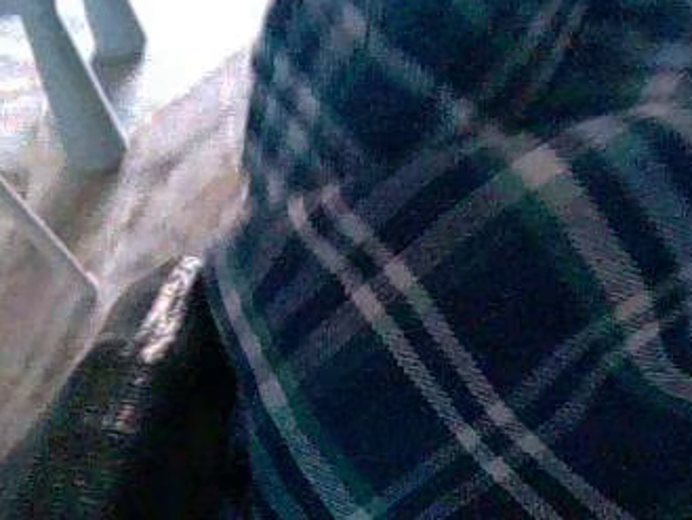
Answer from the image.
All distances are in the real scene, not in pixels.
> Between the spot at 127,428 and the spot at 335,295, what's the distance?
Roughly 2 cm.
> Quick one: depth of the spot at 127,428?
The camera is 6 cm from the spot at 127,428.
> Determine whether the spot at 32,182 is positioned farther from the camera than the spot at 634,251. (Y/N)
Y
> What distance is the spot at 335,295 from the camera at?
7 cm, roughly.
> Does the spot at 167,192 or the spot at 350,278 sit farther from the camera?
The spot at 167,192 is the more distant one.
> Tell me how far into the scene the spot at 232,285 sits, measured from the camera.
It's roughly 8 cm from the lens.
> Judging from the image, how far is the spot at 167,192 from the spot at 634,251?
I'd say 104 cm.
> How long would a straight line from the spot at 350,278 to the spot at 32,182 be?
~110 cm
